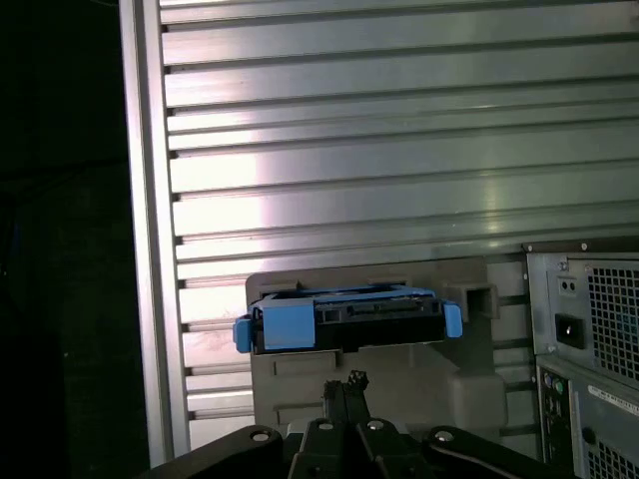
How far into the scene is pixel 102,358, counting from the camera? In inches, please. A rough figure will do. approx. 45 in
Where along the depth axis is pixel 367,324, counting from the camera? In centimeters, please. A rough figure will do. approx. 21 cm
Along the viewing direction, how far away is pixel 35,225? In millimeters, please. approx. 1152 mm
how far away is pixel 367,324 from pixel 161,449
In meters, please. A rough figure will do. approx. 0.26 m
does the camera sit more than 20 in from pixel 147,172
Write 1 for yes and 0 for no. 0
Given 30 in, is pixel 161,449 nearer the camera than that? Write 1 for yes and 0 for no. 1
